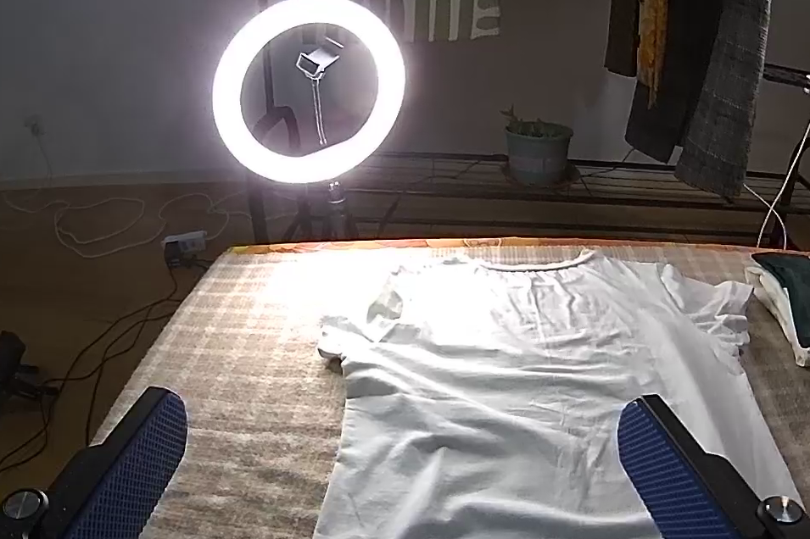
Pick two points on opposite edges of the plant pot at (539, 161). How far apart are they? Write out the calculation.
Physical size ≈ 13.1 cm
Opposite edges: (508, 158), (567, 154)
Apparent size = √((567 - 508)² + (158 - 154)²) = 59 px
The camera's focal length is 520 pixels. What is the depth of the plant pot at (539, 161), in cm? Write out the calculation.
Distance from the camera = focal length × physical size / apparent size = 520 × 13.1 / 59 = 115.5 cm
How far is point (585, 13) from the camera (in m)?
1.40
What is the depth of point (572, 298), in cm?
59.7
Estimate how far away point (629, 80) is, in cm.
149.9
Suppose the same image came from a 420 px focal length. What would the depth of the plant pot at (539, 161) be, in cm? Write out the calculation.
Distance from the camera = focal length × physical size / apparent size = 420 × 13.1 / 59 = 93.3 cm
